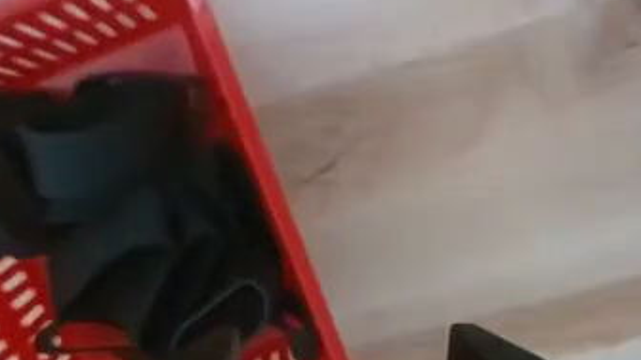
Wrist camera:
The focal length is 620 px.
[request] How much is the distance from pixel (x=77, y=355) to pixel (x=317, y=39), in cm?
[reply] 14.4 cm
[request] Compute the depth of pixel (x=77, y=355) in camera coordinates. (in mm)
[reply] 221 mm
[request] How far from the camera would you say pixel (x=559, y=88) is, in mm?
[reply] 226 mm
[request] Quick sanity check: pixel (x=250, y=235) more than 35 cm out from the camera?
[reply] no
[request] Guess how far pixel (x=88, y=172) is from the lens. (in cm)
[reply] 17.0 cm
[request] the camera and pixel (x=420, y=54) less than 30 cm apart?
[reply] yes
